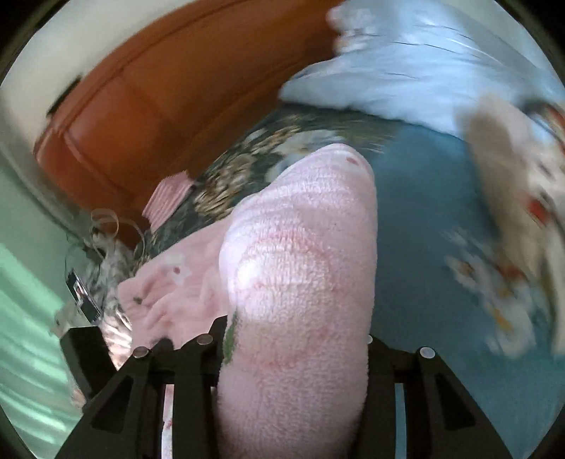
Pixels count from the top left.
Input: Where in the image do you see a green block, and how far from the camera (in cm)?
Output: I don't see the green block anywhere in the frame.
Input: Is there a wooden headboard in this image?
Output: yes
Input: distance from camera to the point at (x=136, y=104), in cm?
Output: 45.3 cm
